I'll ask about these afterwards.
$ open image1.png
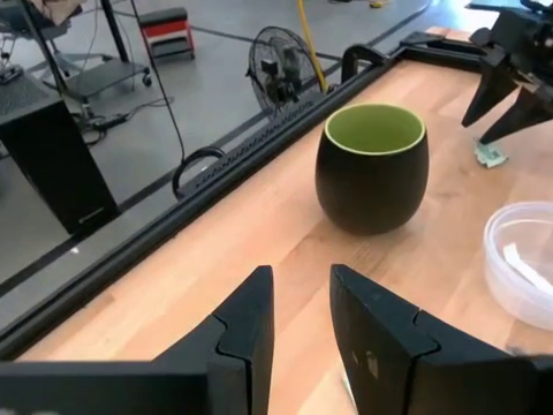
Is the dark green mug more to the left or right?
right

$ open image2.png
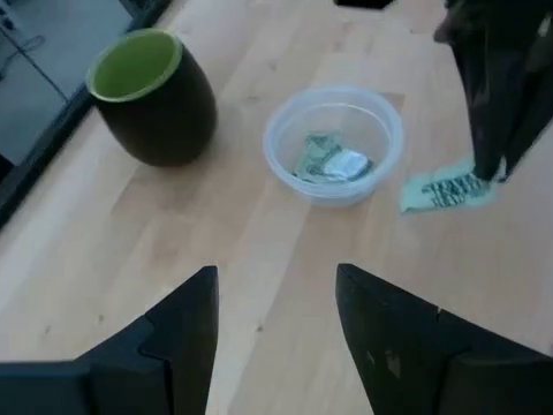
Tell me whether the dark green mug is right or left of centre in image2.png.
left

